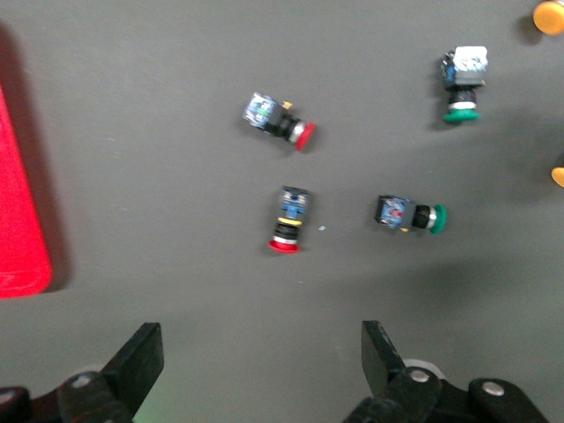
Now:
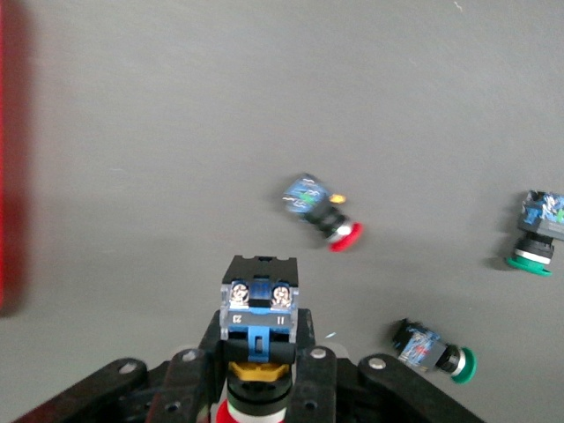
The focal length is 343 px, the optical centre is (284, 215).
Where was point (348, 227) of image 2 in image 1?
[302, 126]
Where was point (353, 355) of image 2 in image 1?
[346, 240]
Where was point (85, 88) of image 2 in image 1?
[69, 80]
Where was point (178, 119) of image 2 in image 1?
[146, 83]
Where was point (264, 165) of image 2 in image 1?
[224, 99]
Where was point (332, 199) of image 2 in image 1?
[283, 106]
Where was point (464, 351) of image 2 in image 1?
[435, 207]
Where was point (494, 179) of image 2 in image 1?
[412, 54]
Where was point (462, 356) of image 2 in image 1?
[432, 210]
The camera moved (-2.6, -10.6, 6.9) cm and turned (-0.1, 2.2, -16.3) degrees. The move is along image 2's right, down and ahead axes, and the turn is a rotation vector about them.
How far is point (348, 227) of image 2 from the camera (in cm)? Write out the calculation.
In image 1: (302, 126)
Lens distortion: small
With the camera's turn undone = (302, 126) rotated by (0.1, -2.2, 16.3) degrees = (313, 132)
Shift in y = 132 - 227 = -95 px
Pixels from centre = 132 - 215 = -83 px
Depth = (focal length × move down - pixels from centre × move ahead) / shift = (343 × (-10.6) - (-83) × 6.9) / (-95) = (-3635.8 - (-572.7)) / (-95) = -3063.1 / (-95) = 32.2 cm
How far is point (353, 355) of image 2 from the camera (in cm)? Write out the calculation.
In image 1: (346, 240)
Lens distortion: small
With the camera's turn undone = (346, 240) rotated by (0.1, -2.2, 16.3) degrees = (323, 254)
Shift in y = 254 - 355 = -101 px
Pixels from centre = 254 - 215 = 39 px
Depth = (focal length × move down - pixels from centre × move ahead) / shift = (343 × (-10.6) - 39 × 6.9) / (-101) = (-3635.8 - 269.1) / (-101) = -3904.9 / (-101) = 38.7 cm
